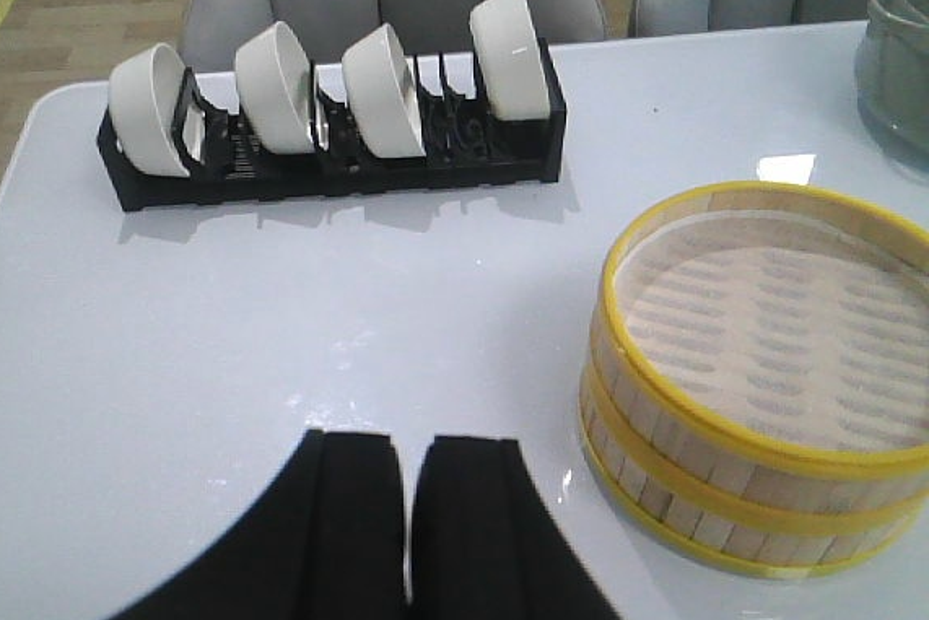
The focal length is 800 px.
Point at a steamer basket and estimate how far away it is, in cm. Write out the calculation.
Location: (757, 373)
Endpoints: (754, 183), (754, 573)
Apparent span = 573 - 183 = 390 px
Actual span ~ 24.5 cm
Depth = focal length * actual span / apparent span = 800 * 24.5 / 390 = 50.3 cm
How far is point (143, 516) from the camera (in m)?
0.525
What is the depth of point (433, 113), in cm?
76.4
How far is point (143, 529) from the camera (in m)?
0.519
